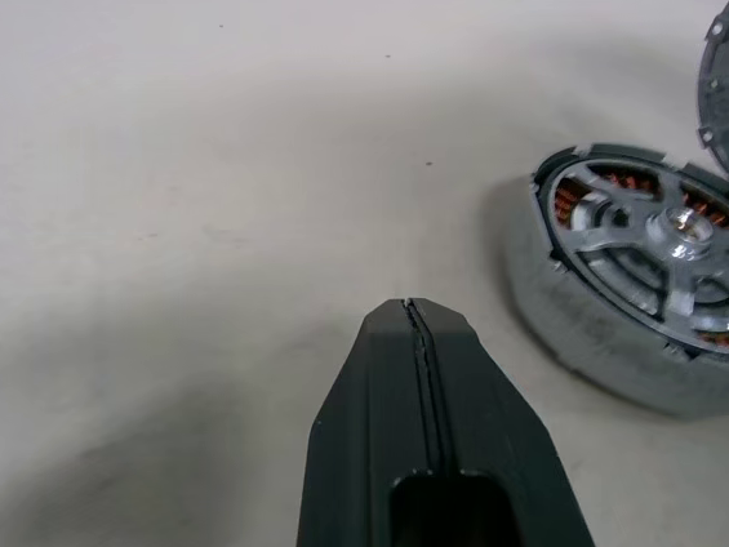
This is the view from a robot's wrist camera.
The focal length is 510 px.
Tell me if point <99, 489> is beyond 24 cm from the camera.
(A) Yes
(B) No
B
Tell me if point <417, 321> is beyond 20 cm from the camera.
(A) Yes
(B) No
B
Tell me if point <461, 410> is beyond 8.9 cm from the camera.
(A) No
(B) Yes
A
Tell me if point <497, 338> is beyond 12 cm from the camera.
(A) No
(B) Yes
B
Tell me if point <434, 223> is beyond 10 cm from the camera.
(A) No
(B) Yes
B
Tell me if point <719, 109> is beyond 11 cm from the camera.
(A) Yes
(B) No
A
